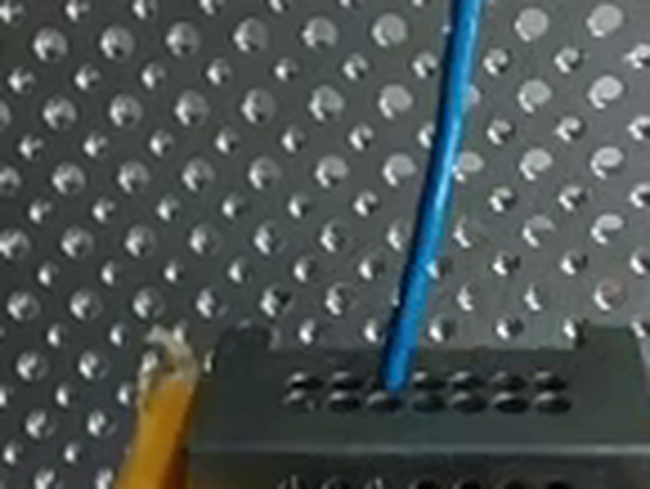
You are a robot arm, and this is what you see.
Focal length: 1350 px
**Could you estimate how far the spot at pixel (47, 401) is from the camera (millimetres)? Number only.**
433

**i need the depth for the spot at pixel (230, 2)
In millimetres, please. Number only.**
384

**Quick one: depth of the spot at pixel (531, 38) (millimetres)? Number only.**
373

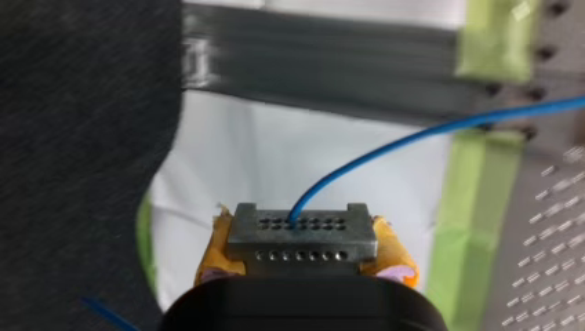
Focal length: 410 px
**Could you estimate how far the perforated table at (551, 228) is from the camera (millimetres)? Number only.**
323

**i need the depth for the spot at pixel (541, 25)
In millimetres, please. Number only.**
291

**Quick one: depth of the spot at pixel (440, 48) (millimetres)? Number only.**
334

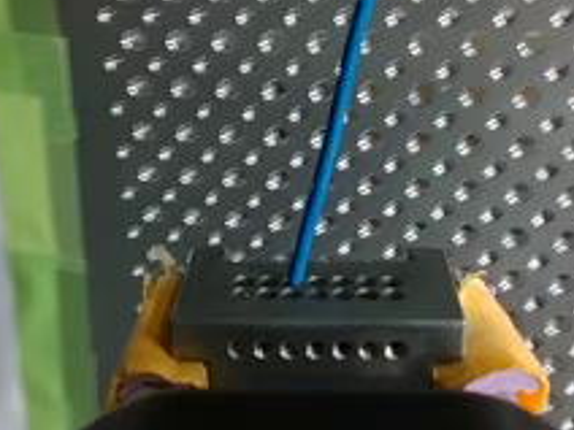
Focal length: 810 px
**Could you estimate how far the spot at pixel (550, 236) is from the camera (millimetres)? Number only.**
330

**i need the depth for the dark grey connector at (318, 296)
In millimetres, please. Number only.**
120

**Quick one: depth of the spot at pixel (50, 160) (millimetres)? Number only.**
374

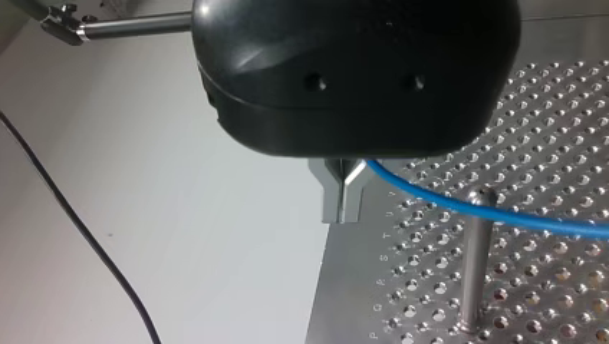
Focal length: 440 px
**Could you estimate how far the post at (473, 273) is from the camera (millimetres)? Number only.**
229

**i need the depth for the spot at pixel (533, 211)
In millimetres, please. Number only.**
333

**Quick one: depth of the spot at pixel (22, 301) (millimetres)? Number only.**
416

